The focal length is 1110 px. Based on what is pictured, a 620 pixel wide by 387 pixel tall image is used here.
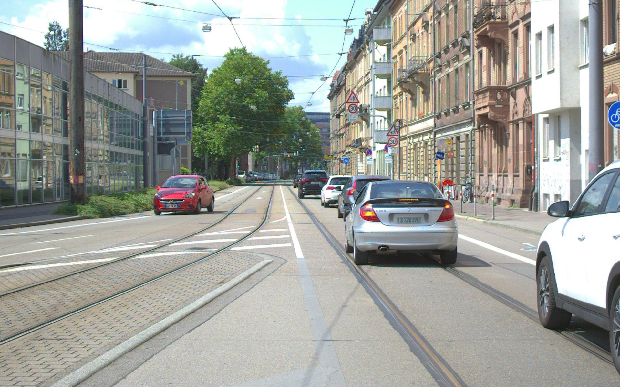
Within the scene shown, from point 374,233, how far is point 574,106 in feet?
60.5

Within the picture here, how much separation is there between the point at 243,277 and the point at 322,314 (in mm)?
4166

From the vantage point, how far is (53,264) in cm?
1909

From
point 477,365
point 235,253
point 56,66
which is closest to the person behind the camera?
point 477,365

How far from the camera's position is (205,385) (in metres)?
8.11

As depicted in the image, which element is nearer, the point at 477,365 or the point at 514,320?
the point at 477,365

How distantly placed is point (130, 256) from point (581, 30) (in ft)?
62.9

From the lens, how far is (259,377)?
8535 millimetres

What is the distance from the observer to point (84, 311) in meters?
12.3

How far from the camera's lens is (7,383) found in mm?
8156

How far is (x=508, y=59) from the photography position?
47.2 m

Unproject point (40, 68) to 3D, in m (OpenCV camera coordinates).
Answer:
(-11.49, -5.17, 47.52)

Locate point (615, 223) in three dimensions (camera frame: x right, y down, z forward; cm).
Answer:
(251, 27, 903)

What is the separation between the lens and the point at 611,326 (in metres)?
8.85

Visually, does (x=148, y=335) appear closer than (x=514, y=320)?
Yes

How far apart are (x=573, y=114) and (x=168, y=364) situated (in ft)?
96.2

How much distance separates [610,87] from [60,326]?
71.3 ft

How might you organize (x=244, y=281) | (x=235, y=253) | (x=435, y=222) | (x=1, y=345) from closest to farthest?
(x=1, y=345) < (x=244, y=281) < (x=435, y=222) < (x=235, y=253)

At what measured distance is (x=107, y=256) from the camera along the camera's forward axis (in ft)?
66.4

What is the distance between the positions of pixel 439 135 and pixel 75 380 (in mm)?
60331

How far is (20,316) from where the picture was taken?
11807mm

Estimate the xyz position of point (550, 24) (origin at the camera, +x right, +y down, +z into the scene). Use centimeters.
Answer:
(805, -544, 3668)

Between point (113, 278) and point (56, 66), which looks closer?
point (113, 278)
